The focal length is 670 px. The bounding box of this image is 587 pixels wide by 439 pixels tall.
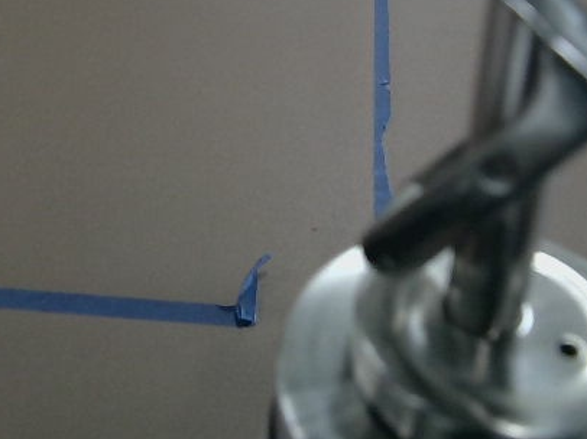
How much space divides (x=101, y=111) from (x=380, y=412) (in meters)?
0.277

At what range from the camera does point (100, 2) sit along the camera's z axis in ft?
1.473

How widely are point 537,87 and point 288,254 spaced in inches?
7.65

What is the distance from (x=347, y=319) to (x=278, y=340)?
0.403 feet

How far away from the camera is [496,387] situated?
137mm

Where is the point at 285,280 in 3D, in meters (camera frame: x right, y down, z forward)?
(-0.003, 0.027, 0.296)

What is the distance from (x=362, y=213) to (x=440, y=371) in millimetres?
189

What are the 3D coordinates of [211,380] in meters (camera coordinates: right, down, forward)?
(-0.031, 0.061, 0.262)

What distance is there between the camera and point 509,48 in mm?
121

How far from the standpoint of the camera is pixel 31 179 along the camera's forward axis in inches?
13.06

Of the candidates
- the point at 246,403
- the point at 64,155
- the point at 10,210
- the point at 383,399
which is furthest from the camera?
the point at 64,155

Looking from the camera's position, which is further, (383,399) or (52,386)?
(52,386)

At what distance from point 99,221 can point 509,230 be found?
0.736ft

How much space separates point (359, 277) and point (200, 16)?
1.074 ft

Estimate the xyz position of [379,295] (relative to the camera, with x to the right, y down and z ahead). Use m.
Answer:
(0.020, 0.017, 0.154)

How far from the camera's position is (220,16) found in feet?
1.463

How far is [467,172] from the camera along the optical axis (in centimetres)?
13.1

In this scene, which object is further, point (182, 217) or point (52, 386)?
point (182, 217)

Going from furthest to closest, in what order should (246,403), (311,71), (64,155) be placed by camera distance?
1. (311,71)
2. (64,155)
3. (246,403)

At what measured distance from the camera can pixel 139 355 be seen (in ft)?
0.880

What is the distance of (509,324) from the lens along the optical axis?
0.481 ft

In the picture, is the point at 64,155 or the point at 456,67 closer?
the point at 64,155

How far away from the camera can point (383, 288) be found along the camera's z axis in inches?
6.11
